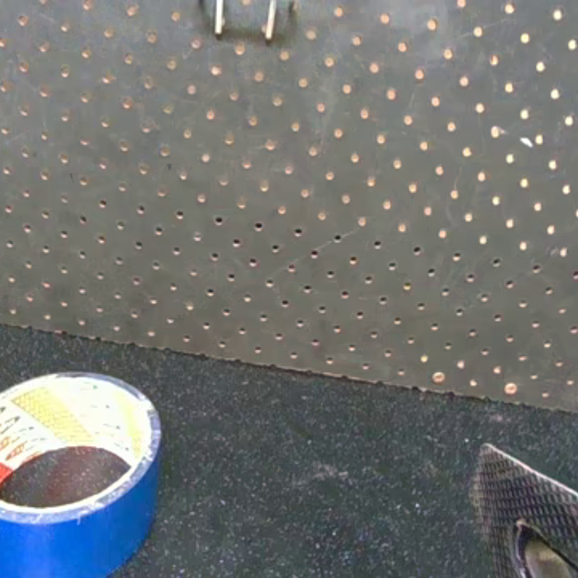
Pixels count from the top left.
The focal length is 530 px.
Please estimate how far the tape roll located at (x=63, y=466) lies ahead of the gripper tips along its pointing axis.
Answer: 132 mm forward.
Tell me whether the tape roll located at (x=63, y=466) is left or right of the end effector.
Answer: Left.
